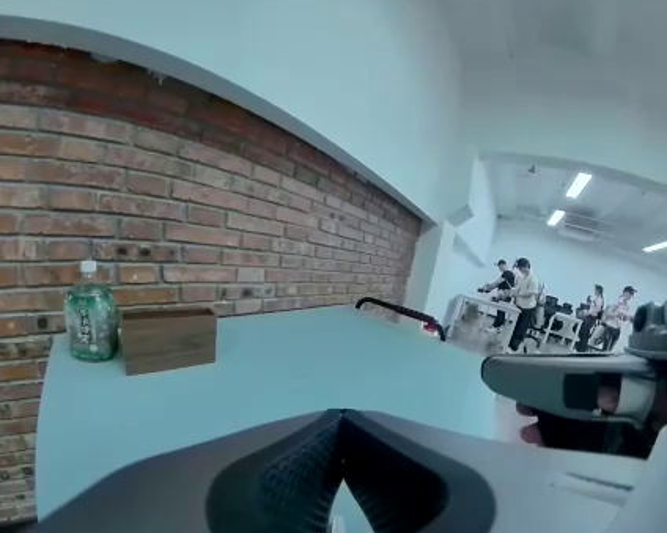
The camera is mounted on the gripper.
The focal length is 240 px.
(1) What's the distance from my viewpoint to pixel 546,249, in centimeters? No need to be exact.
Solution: approximately 449 cm
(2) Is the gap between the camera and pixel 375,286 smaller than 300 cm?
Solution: yep
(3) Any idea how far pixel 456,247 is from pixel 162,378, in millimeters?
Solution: approximately 3253 mm
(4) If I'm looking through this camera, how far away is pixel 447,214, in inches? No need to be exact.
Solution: approximately 71 in
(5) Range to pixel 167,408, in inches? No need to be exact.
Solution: approximately 12 in
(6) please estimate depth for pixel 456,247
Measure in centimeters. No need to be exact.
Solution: approximately 293 cm
